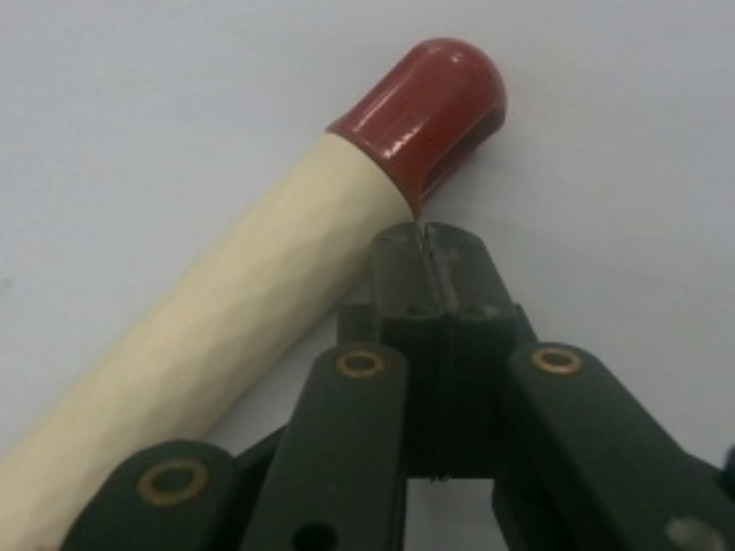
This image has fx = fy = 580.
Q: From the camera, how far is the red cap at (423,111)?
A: The camera is 11.0 cm from the red cap at (423,111).
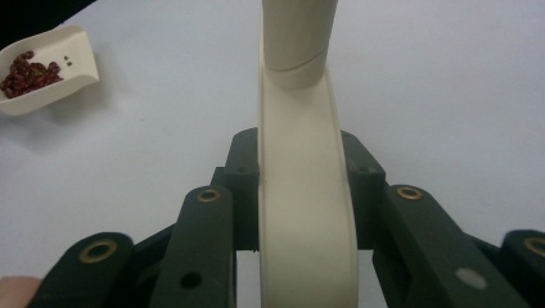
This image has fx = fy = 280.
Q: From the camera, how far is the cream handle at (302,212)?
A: The camera is 7.6 cm from the cream handle at (302,212).
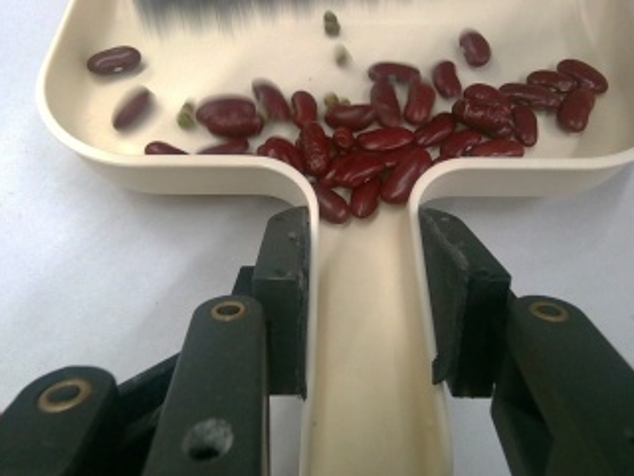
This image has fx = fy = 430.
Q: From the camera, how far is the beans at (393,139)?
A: The camera is 10.8 cm from the beans at (393,139).
